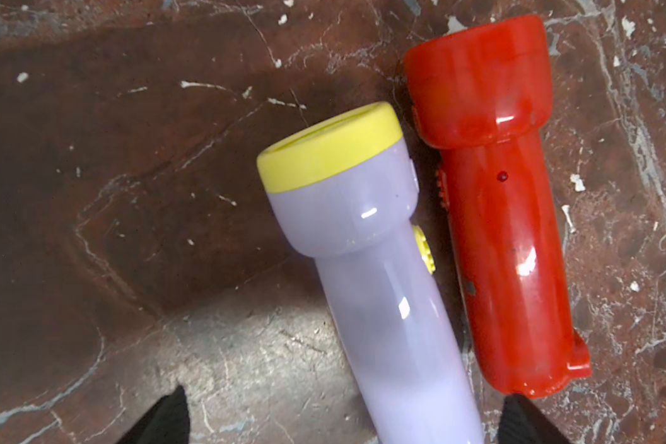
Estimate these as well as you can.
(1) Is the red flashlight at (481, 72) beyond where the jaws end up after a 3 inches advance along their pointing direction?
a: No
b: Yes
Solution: a
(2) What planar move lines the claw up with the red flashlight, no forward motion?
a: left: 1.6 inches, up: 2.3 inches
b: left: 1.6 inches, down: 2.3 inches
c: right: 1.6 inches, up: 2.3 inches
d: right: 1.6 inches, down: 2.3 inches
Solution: c
